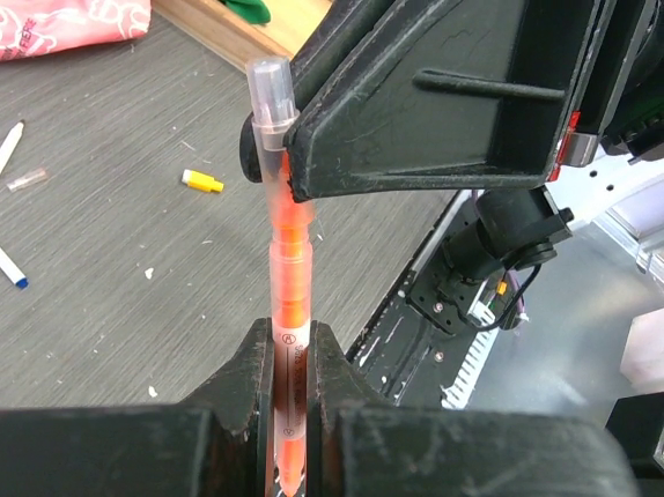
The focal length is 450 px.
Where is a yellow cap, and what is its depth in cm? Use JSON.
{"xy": [197, 179], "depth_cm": 45.6}
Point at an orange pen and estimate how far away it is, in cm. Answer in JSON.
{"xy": [268, 74], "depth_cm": 8.0}
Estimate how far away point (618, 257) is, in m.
0.682
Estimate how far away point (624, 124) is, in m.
0.218
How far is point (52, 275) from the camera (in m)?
0.381
